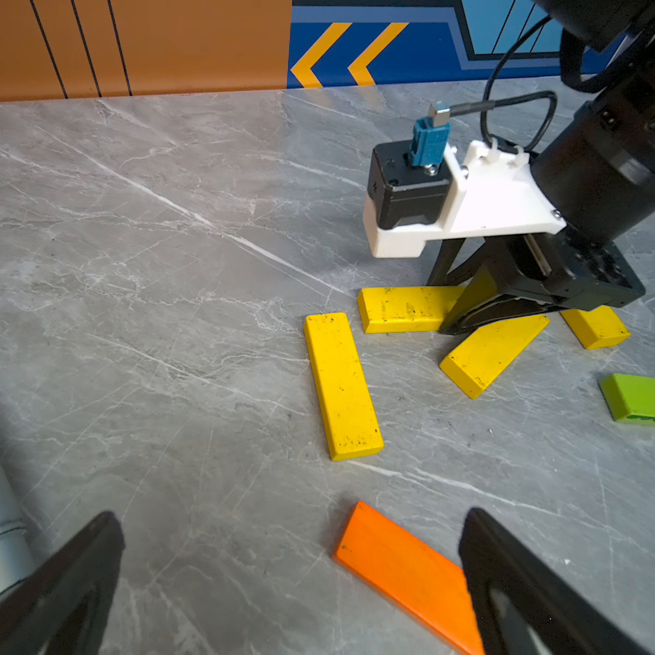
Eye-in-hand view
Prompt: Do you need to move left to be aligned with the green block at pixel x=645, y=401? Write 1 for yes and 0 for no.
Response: 0

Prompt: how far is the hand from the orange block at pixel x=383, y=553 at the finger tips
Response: 11.3 cm.

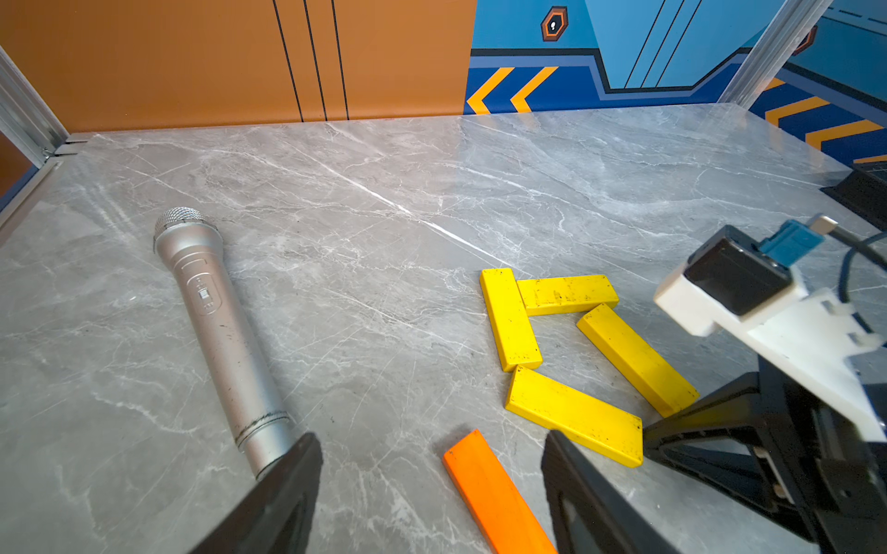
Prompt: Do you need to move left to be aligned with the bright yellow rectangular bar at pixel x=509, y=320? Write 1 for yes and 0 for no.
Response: 0

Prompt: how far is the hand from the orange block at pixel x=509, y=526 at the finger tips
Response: 13.2 cm.

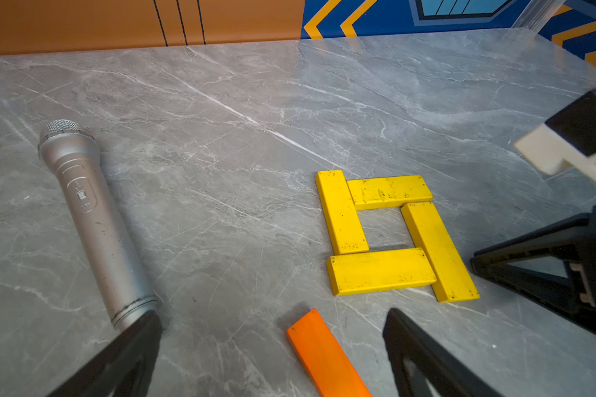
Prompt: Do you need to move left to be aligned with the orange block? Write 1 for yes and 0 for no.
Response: 0

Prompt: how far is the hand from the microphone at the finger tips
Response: 25.1 cm.

